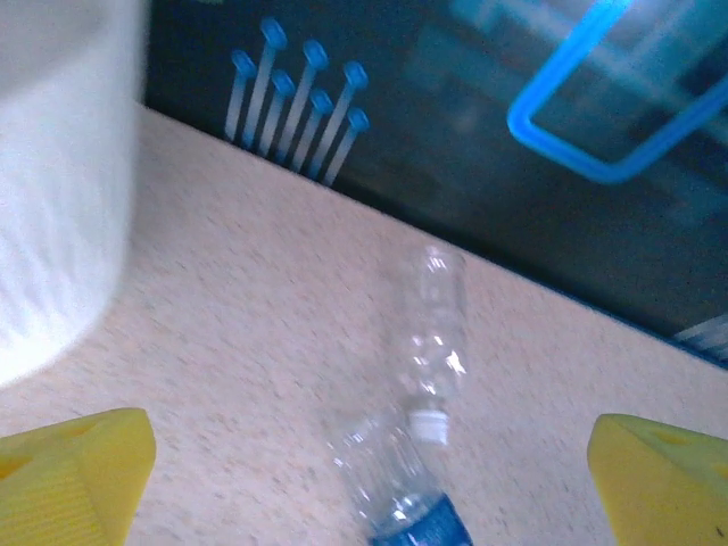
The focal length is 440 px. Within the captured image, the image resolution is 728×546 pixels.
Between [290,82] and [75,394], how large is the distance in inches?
11.70

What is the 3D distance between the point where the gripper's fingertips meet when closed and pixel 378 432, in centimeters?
28.4

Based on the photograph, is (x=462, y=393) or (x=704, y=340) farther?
(x=704, y=340)

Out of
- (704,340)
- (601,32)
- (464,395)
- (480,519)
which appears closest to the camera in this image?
(601,32)

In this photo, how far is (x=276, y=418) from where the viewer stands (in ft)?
1.101

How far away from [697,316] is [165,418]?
597 millimetres

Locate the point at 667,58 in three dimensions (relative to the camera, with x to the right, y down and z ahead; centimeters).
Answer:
(21.9, -15.5, 31.7)

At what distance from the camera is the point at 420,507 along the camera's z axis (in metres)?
0.285

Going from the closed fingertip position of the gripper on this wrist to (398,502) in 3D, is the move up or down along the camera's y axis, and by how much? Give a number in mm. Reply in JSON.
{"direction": "down", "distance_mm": 119}

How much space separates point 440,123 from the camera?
0.396 meters

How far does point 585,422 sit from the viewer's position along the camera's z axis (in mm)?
450

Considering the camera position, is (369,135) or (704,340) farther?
(704,340)

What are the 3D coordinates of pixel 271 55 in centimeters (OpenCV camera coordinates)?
(-7.9, -18.4, 37.4)

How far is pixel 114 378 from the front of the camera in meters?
0.306

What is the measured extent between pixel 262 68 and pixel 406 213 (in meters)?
0.208

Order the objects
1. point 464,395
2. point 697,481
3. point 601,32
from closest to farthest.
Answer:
point 697,481
point 601,32
point 464,395

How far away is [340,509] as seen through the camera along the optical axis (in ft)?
1.057

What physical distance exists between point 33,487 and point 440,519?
0.897ft

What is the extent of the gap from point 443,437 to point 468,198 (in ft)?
0.787

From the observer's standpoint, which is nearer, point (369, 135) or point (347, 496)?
point (347, 496)

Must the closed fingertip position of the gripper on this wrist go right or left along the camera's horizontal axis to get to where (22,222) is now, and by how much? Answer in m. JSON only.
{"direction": "left", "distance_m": 0.147}

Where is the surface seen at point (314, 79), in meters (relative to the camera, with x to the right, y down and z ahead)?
(-0.043, -0.168, 0.384)

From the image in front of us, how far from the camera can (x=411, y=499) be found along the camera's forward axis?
0.959 ft

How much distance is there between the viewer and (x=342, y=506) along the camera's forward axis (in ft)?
1.061

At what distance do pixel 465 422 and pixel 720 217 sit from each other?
31.2 cm

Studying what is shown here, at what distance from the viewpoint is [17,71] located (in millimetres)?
136

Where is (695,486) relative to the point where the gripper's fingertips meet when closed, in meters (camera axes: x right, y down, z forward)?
(0.047, -0.003, -0.029)
